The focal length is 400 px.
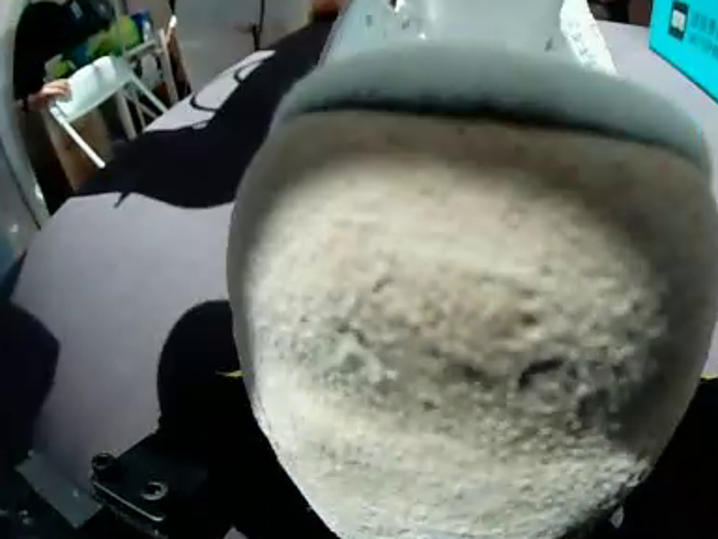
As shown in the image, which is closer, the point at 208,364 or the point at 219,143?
the point at 208,364

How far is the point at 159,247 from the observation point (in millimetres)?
222

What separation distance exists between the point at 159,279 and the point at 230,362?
0.079 metres

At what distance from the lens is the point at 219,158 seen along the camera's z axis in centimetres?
29.3

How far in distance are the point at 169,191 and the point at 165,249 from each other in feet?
0.235

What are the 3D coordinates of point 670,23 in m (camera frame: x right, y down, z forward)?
(0.411, -0.340, 0.336)

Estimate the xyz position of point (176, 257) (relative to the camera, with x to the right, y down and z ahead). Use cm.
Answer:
(-10.8, -0.3, 21.3)

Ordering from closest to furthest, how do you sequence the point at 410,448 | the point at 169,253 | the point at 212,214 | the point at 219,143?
the point at 410,448, the point at 169,253, the point at 212,214, the point at 219,143

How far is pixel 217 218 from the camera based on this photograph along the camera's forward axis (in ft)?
0.767

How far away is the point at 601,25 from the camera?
1.794 ft

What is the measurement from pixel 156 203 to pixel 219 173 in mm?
54

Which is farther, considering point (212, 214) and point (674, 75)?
point (674, 75)

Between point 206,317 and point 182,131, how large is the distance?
0.846ft

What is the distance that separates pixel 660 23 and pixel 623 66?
0.489 feet

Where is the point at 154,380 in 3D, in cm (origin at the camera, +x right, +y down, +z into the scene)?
(-9.5, 5.1, 15.7)

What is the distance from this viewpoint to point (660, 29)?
36.7 centimetres

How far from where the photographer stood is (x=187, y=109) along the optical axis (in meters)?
0.406

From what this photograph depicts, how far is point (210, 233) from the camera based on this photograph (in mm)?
224

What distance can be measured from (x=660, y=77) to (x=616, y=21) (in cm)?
256.0

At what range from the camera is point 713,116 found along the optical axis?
0.243m

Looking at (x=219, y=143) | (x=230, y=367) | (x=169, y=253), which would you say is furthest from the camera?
(x=219, y=143)

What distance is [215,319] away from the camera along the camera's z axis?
0.177 m
